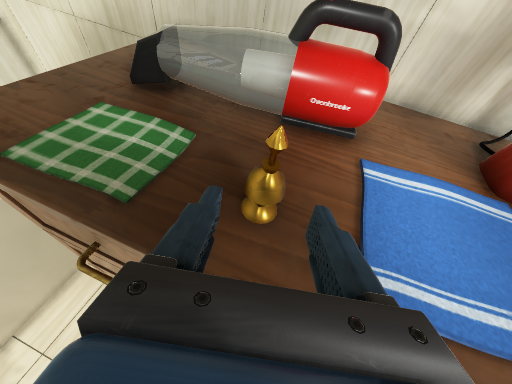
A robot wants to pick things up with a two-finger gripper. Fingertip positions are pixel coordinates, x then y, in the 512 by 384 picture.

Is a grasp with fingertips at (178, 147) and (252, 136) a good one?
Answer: No

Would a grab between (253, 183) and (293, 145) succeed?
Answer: Yes

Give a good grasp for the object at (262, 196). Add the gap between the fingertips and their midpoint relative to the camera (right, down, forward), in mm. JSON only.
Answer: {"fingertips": [[235, 146], [310, 175]], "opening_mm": 64, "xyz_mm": [13, -25, 165]}

